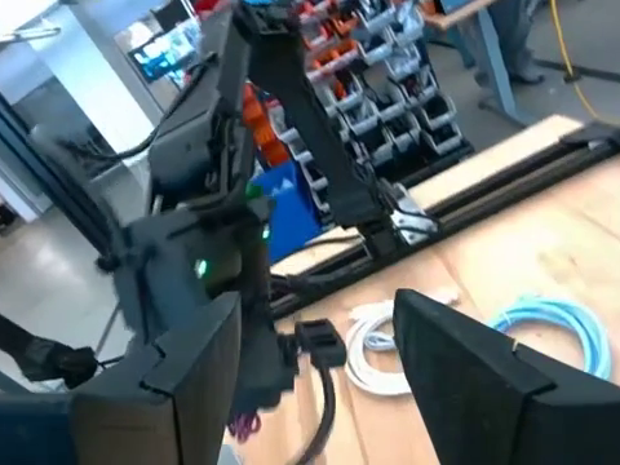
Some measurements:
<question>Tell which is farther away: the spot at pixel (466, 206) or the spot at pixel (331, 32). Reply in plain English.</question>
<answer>Depth comparison of the spot at pixel (466, 206) and the spot at pixel (331, 32): the farther is the spot at pixel (331, 32).</answer>
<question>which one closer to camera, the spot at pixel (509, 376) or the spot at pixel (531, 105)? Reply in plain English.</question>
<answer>Checking the spot at pixel (509, 376) against the spot at pixel (531, 105), the one with less depth is the spot at pixel (509, 376).</answer>
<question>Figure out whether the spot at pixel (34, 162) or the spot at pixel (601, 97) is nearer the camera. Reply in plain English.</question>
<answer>In the depth comparison of the spot at pixel (601, 97) and the spot at pixel (34, 162), the closer one is the spot at pixel (34, 162).</answer>
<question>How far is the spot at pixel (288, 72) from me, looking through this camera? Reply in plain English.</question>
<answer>The distance from the camera to the spot at pixel (288, 72) comes out to 497 millimeters.</answer>
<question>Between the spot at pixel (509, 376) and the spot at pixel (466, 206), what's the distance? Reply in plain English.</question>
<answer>The direct distance between the spot at pixel (509, 376) and the spot at pixel (466, 206) works out to 670 millimeters.</answer>
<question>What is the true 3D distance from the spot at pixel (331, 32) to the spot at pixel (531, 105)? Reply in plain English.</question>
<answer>The estimated distance from the spot at pixel (531, 105) to the spot at pixel (331, 32) is 1277 millimeters.</answer>
